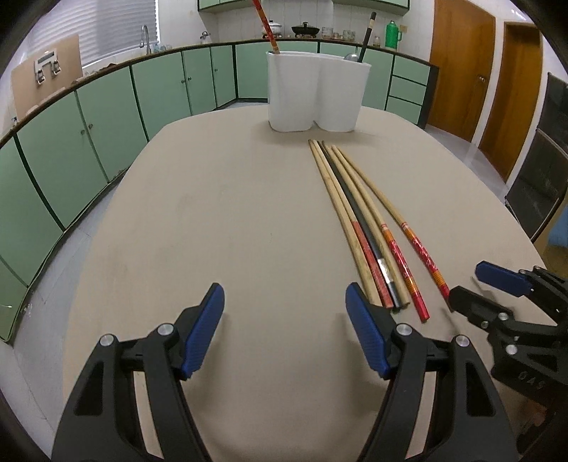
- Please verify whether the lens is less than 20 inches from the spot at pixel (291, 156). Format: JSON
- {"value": true}
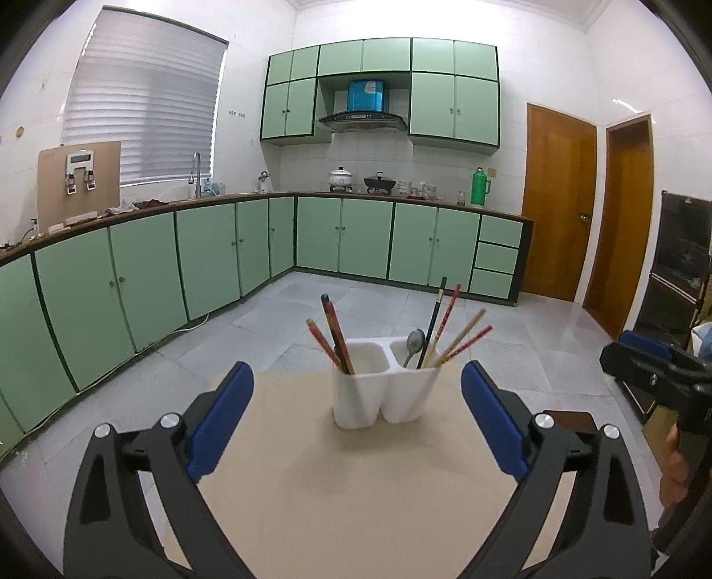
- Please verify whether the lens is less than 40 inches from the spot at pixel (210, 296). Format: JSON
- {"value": false}
